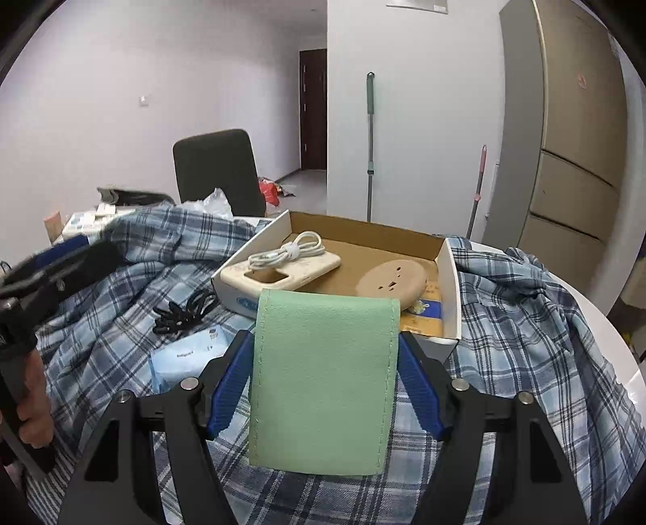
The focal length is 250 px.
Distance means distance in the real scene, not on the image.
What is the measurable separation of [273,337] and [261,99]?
3245 millimetres

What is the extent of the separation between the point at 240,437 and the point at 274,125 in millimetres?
3509

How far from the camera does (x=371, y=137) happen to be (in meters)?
1.15

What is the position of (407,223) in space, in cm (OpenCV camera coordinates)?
(48.6, -26.4, 134.1)

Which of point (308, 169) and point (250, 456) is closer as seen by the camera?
point (250, 456)

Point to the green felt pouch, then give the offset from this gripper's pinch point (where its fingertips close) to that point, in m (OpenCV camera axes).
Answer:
[323, 380], offset (0.000, 0.014, -0.023)

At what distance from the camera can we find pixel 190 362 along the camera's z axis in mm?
167

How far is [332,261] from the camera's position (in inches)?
11.97

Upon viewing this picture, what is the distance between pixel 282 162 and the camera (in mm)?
3372

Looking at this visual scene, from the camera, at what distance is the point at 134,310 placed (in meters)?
0.24

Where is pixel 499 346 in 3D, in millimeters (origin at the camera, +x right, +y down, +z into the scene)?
(190, 82, 207)

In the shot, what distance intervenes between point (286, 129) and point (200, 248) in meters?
3.58

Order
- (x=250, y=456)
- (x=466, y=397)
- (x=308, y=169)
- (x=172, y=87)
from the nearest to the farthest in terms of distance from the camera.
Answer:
1. (x=466, y=397)
2. (x=250, y=456)
3. (x=172, y=87)
4. (x=308, y=169)

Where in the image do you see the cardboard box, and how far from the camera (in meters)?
(450, 291), 0.236 meters

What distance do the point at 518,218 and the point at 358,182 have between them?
0.85 metres

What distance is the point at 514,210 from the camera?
812 mm

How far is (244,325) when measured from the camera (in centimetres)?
24.2

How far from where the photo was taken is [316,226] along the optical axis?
0.37 metres

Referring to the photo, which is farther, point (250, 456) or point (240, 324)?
point (240, 324)
